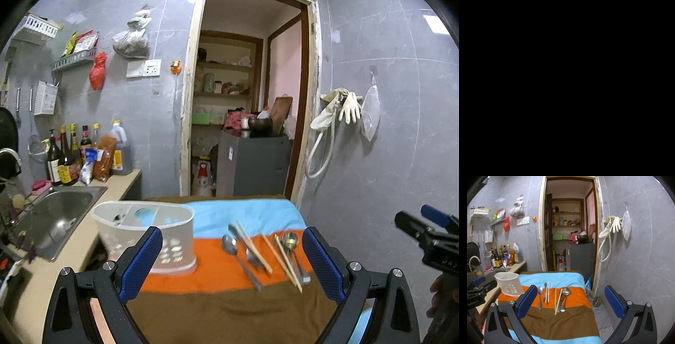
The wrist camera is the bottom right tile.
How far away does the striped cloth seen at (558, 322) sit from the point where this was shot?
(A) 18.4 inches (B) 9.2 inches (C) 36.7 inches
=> (B) 9.2 inches
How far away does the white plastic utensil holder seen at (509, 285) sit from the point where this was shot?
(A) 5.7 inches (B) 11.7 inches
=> (B) 11.7 inches
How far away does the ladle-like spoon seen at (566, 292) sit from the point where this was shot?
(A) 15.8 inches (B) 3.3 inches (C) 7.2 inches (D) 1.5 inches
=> (A) 15.8 inches
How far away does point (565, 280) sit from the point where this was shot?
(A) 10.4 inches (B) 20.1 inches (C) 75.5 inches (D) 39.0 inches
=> (B) 20.1 inches
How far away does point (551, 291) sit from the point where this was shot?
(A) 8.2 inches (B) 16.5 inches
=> (B) 16.5 inches
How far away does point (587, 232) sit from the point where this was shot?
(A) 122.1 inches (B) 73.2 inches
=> (B) 73.2 inches
